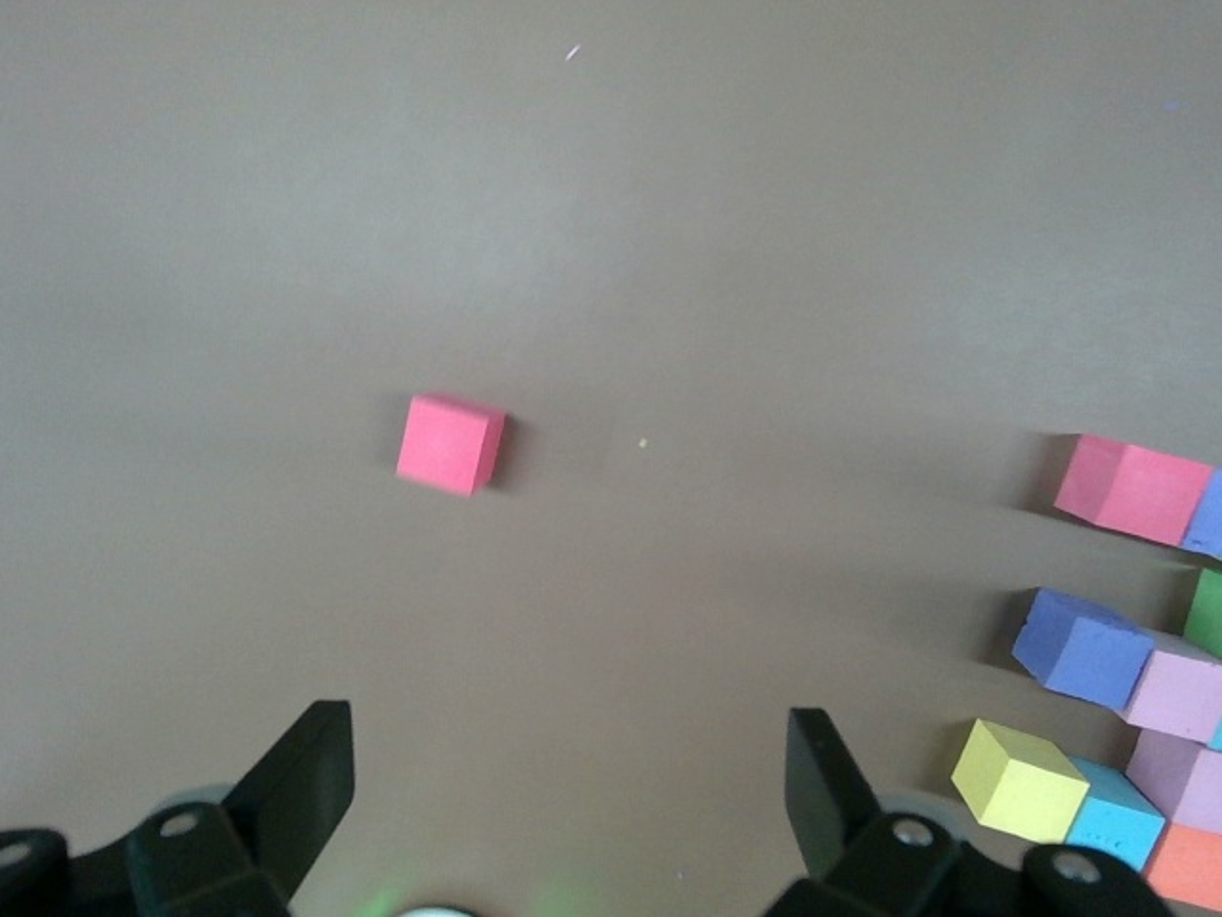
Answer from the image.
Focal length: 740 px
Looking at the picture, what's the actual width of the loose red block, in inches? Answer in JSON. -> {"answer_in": 2.8}
